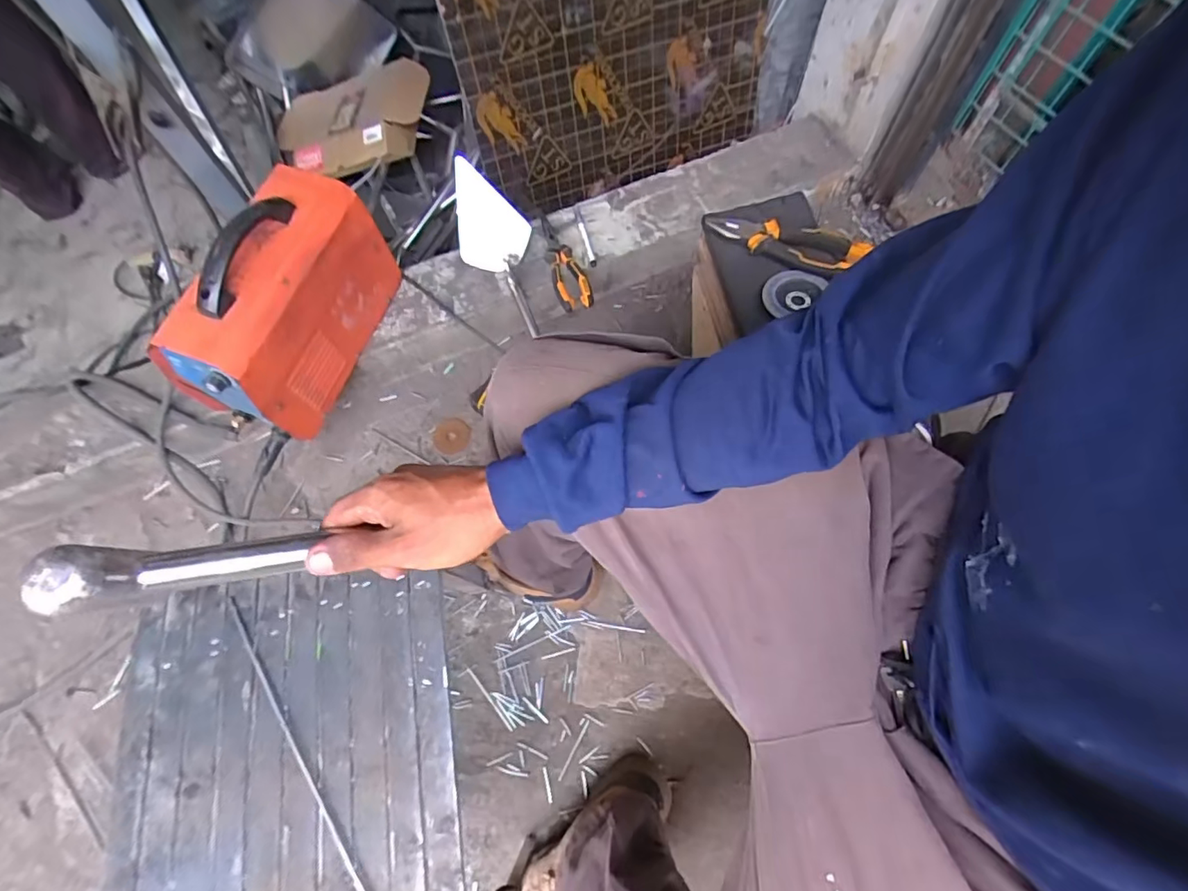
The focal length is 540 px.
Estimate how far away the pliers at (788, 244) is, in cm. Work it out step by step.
Opposite edges: (703, 221), (868, 253)
True size across the line of sight ≈ 20.3 cm
Size in pixels = √((868 − 703)² + (253 − 221)²) = 168 px
Depth = focal length × true size / size in pixels = 540 × 20.3 / 168 = 65.2 cm
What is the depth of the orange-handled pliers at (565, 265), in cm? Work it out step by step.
Opposite edges: (542, 216), (573, 312)
True size across the line of sight ≈ 17.1 cm
Size in pixels = √((573 − 542)² + (312 − 216)²) = 101 px
Depth = focal length × true size / size in pixels = 540 × 17.1 / 101 = 91.4 cm
